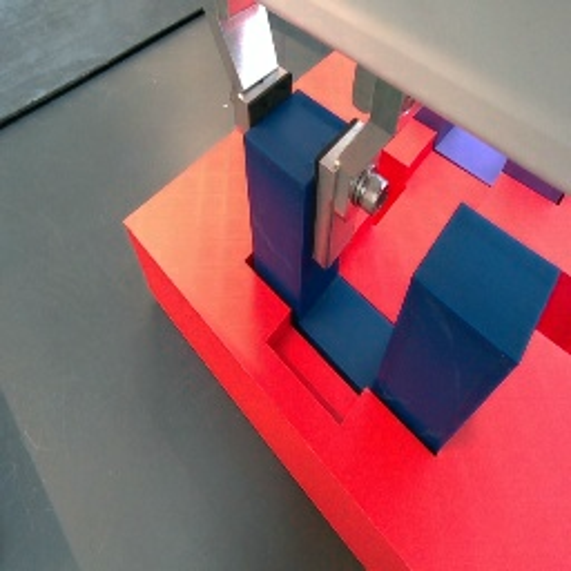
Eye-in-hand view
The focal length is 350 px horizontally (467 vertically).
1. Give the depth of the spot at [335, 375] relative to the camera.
Somewhere near 15.6 centimetres.
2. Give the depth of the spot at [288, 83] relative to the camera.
Somewhere near 13.6 centimetres.
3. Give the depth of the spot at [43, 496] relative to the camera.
Somewhere near 17.3 centimetres.
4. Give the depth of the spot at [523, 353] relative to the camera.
Somewhere near 8.8 centimetres.
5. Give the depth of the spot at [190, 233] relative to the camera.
Somewhere near 18.0 centimetres.
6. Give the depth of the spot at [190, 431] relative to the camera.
Somewhere near 18.7 centimetres.
